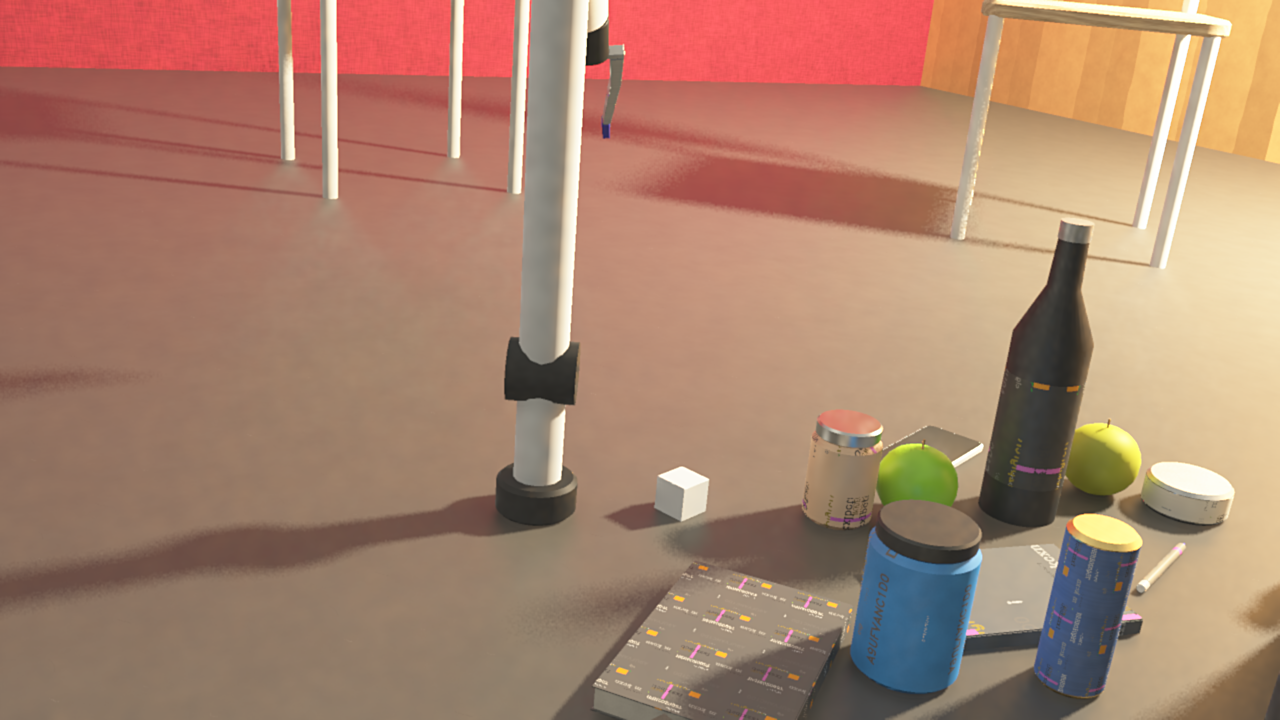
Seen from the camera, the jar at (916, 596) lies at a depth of 33.0 inches.
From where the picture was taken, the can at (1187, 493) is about 46.2 inches away.
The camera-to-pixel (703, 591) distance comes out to 37.2 inches.
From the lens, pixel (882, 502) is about 44.7 inches away.
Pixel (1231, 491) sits 46.7 inches from the camera.
